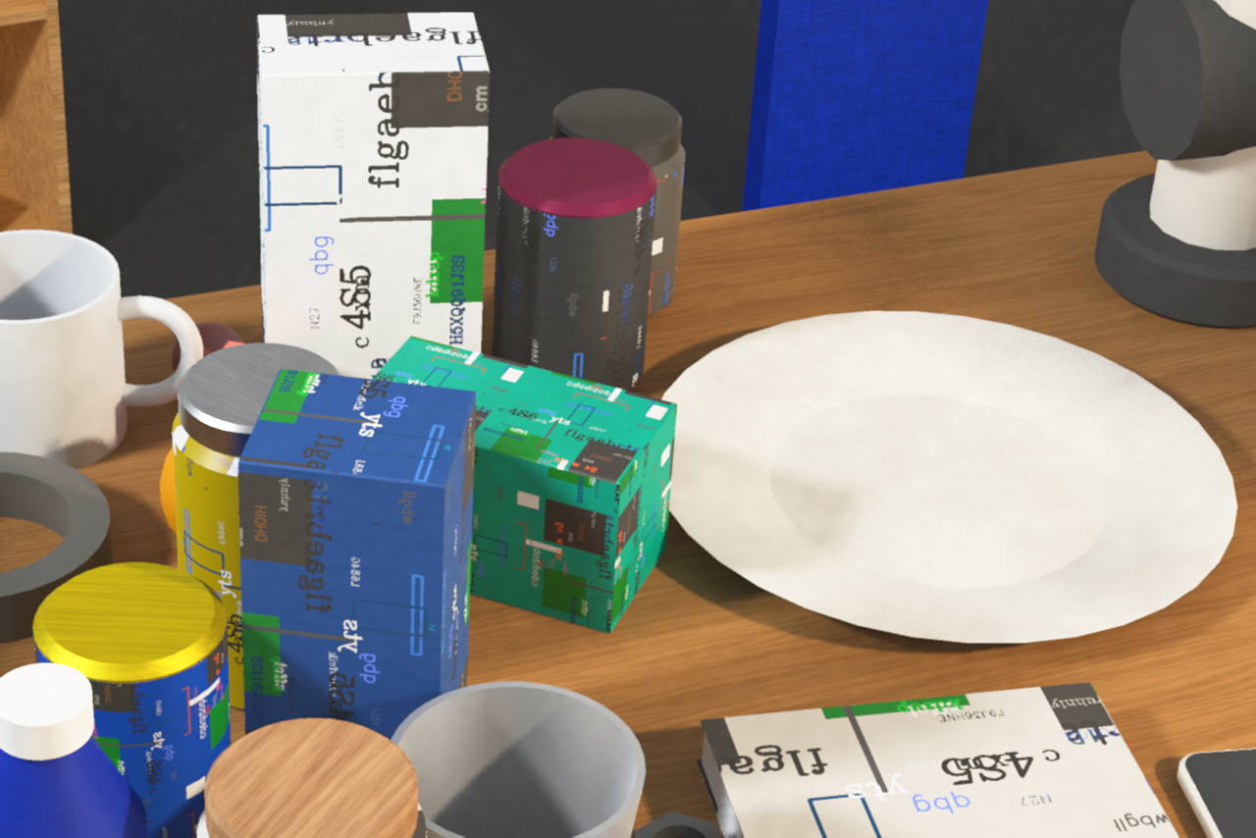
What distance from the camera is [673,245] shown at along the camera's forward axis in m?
1.327

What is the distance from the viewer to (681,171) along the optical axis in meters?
1.308

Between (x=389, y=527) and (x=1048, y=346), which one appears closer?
(x=389, y=527)

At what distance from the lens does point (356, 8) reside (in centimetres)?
335.3

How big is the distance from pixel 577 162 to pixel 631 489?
0.210 metres

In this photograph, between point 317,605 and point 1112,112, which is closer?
point 317,605

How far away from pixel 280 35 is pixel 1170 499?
1.482 feet

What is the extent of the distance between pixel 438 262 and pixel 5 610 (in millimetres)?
254

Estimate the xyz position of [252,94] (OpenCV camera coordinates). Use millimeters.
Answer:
(-442, -382, 3135)

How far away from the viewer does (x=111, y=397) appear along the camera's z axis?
1.203 m

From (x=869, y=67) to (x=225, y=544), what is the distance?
6.258ft

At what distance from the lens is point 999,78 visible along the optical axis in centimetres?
328.8

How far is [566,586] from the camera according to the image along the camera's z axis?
1.118m

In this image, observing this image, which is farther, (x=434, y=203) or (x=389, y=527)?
(x=434, y=203)

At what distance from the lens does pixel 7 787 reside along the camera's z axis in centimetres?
80.4

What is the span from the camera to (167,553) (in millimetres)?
1153

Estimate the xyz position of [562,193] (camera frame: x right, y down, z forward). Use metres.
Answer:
(-0.030, -0.103, 1.217)
